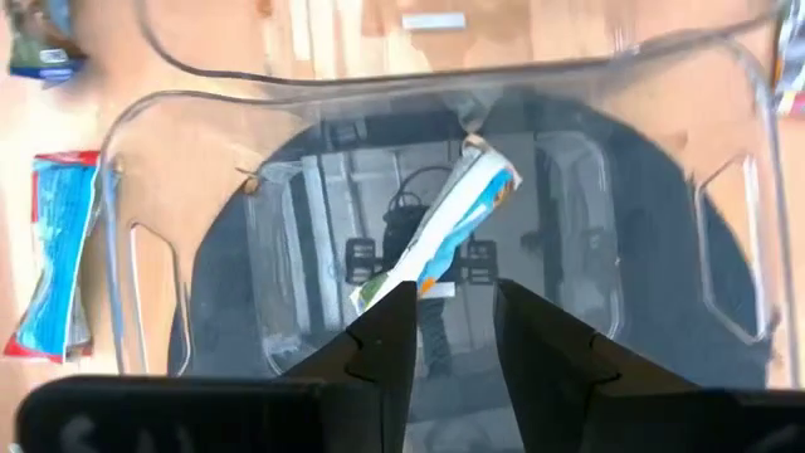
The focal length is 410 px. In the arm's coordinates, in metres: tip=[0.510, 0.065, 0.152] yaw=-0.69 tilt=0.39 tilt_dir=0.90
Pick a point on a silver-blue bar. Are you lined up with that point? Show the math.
Silver-blue bar: pixel (439, 227)
Going straight down, the gripper lands at: (427, 274)
Error right in the image ≈ 0.006 m
Error up in the image ≈ 0.026 m
Image right, in the arm's axes = (cos(yaw), sin(yaw)) = (cos(-0.69), sin(-0.69)) = (0.771, -0.637)
Image up, in the arm's axes = (-sin(yaw), cos(yaw)) = (0.637, 0.771)
Move = error right × image right + error up × image up = 0.006 × (0.771, -0.637) + 0.026 × (0.637, 0.771) = (0.021, 0.016) m
Target = tip + move = (0.510, 0.065) + (0.021, 0.016) = (0.531, 0.081) m
Length of the move = √(0.021² + 0.016²) = 0.026 m
Lined up (within 0.02 m)? 0.026 ≥ 0.02, so no
